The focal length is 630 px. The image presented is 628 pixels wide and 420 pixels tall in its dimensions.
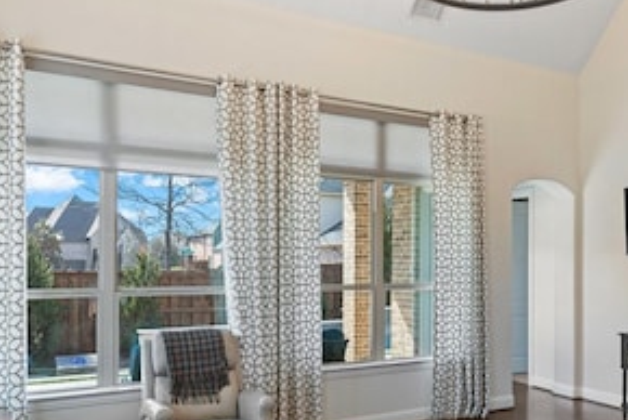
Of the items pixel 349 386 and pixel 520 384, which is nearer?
pixel 349 386

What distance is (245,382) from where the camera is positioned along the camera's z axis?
4841 millimetres

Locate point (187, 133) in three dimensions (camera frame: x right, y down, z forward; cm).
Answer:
(-94, -58, 521)

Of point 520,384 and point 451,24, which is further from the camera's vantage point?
point 520,384

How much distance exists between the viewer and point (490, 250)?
5.98 meters

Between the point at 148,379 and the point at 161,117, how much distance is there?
1972mm

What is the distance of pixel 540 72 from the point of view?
634 centimetres

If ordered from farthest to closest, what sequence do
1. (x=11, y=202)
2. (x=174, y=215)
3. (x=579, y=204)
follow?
(x=579, y=204), (x=174, y=215), (x=11, y=202)

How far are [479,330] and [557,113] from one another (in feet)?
8.05

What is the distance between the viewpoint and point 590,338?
20.2 feet

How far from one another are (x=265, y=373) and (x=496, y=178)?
2.92 metres

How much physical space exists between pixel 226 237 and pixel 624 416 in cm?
376

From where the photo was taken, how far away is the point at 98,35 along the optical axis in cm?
480

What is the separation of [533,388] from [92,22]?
5594 mm

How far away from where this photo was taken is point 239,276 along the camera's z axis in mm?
4926

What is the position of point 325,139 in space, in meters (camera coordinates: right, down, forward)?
(0.15, -0.61, 5.68)

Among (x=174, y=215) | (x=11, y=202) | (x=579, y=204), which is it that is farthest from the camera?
(x=579, y=204)

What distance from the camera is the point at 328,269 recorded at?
5.73 metres

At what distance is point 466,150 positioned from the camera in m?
5.86

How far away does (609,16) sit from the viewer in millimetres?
6013

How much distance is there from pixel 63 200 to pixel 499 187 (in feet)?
12.4

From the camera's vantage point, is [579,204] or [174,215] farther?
[579,204]

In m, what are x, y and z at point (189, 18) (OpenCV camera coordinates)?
(-0.88, -1.42, 5.05)
